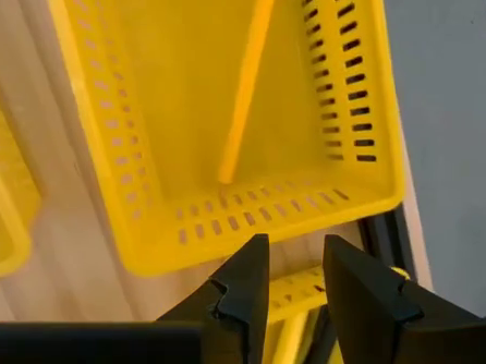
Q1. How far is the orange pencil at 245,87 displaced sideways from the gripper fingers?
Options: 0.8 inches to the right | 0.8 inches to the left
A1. 0.8 inches to the left

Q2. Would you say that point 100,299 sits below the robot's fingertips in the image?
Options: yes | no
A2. yes

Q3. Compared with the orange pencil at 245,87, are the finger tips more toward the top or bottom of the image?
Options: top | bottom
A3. bottom

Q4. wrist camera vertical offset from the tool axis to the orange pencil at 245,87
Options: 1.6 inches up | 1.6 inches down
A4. 1.6 inches up

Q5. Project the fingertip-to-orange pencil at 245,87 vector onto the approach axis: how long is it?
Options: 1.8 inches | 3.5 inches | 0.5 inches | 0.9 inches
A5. 3.5 inches

